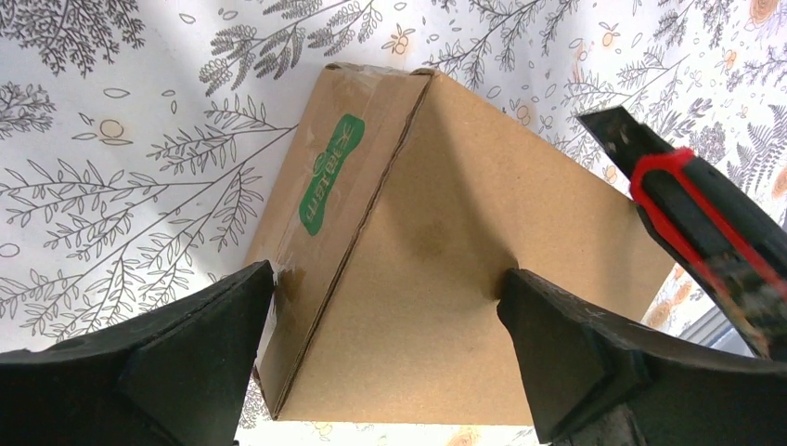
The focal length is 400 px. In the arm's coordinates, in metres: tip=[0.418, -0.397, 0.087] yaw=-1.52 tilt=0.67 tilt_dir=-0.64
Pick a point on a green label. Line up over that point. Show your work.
Green label: at (348, 132)
Going straight down, the gripper lands at: (389, 277)
Gap right in the picture ≈ -0.008 m
Gap up in the picture ≈ 0.051 m
Picture right, in the arm's axes = (cos(yaw), sin(yaw)) = (cos(-1.52), sin(-1.52)) = (0.051, -0.999)
Picture up, in the arm's axes = (-sin(yaw), cos(yaw)) = (0.999, 0.051)
Move = gap right × picture right + gap up × picture up = -0.008 × (0.051, -0.999) + 0.051 × (0.999, 0.051) = (0.051, 0.011) m
Goal = tip + move = (0.418, -0.397) + (0.051, 0.011) = (0.469, -0.386) m
Distance to move = √(0.051² + 0.011²) = 0.052 m
Lined up before the move (within 0.02 m)? 0.052 ≥ 0.02, so no
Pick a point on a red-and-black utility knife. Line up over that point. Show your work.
Red-and-black utility knife: at (722, 239)
Going straight down, the gripper lands at: (389, 277)
Gap right in the picture ≈ 0.106 m
Gap up in the picture ≈ 0.017 m
Picture right, in the arm's axes = (cos(yaw), sin(yaw)) = (cos(-1.52), sin(-1.52)) = (0.051, -0.999)
Picture up, in the arm's axes = (-sin(yaw), cos(yaw)) = (0.999, 0.051)
Move = gap right × picture right + gap up × picture up = 0.106 × (0.051, -0.999) + 0.017 × (0.999, 0.051) = (0.022, -0.105) m
Goal = tip + move = (0.418, -0.397) + (0.022, -0.105) = (0.440, -0.502) m
Distance to move = √(0.022² + (-0.105)²) = 0.107 m
Lined up before the move (within 0.02 m)? 0.107 ≥ 0.02, so no
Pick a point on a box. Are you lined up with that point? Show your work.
Box: at (424, 199)
Going straight down, the gripper lands at: (389, 277)
Gap right in the picture ≈ 0.002 m
Gap up in the picture ≈ 0.036 m
Picture right, in the arm's axes = (cos(yaw), sin(yaw)) = (cos(-1.52), sin(-1.52)) = (0.051, -0.999)
Picture up, in the arm's axes = (-sin(yaw), cos(yaw)) = (0.999, 0.051)
Move = gap right × picture right + gap up × picture up = 0.002 × (0.051, -0.999) + 0.036 × (0.999, 0.051) = (0.036, 0.000) m
Goal = tip + move = (0.418, -0.397) + (0.036, 0.000) = (0.454, -0.397) m
Distance to move = √(0.036² + 0.000²) = 0.036 m
Lined up (within 0.02 m)? 0.036 ≥ 0.02, so no
